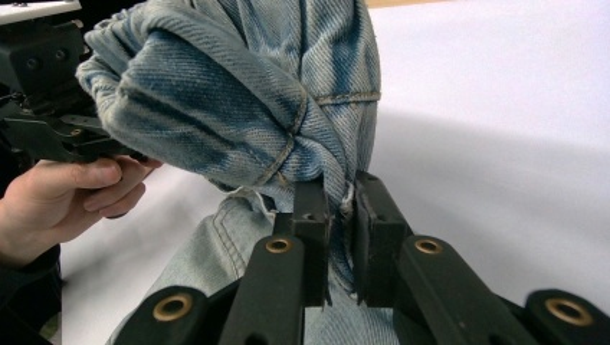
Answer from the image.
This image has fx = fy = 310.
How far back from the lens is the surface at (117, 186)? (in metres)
0.253
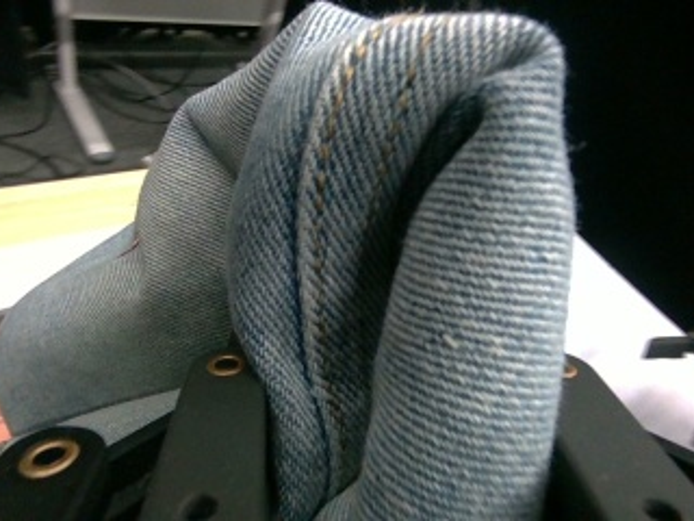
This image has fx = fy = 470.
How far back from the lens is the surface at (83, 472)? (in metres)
0.059
